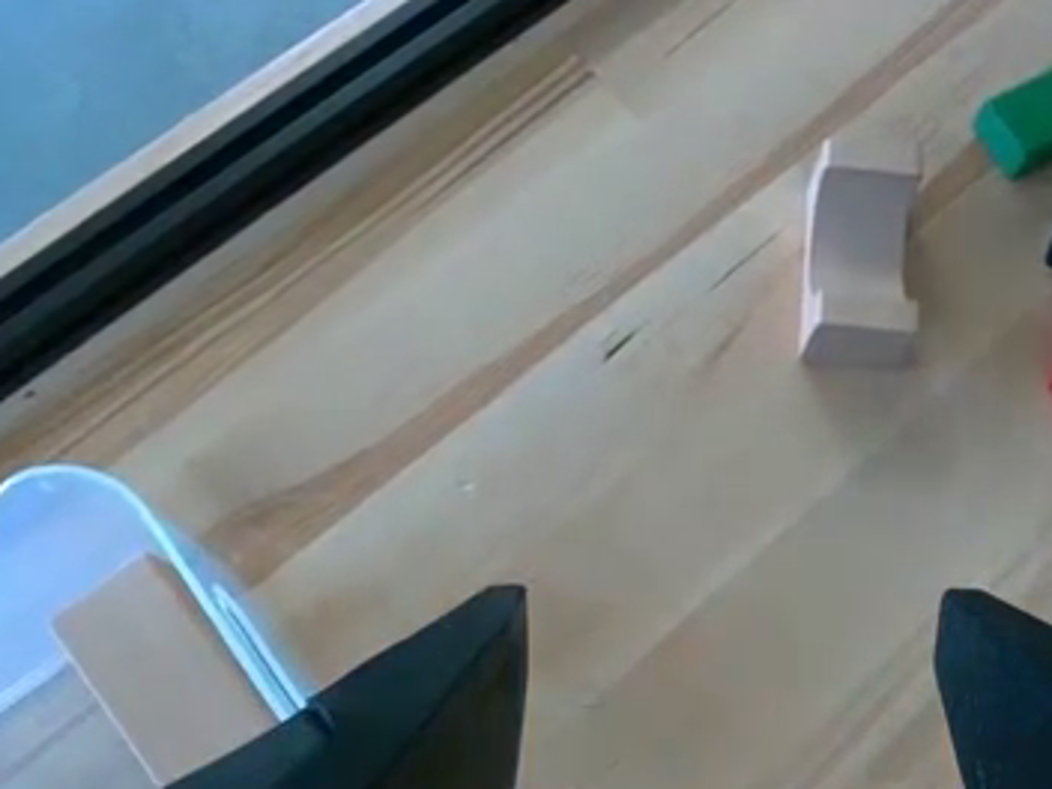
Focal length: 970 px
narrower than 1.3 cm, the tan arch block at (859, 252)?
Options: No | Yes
No
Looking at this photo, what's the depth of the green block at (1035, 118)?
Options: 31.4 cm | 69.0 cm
31.4 cm
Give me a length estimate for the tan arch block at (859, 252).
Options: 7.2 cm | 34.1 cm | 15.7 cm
7.2 cm
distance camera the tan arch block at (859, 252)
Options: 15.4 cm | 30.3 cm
30.3 cm
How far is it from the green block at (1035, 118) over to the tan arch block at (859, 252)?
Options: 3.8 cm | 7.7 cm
7.7 cm
